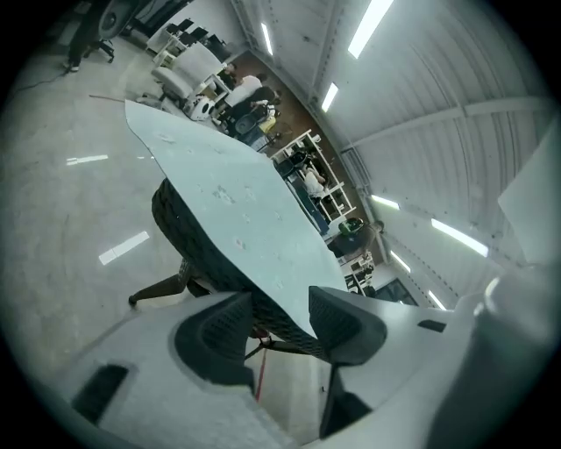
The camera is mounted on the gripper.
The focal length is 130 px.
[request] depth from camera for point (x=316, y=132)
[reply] Close to 4.046m.
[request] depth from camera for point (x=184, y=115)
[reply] Close to 1.400m.
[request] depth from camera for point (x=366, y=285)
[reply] Close to 2.651m.
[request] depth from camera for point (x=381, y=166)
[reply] Close to 2.803m.
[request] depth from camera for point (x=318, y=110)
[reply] Close to 3.675m.
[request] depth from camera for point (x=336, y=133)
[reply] Close to 3.912m.
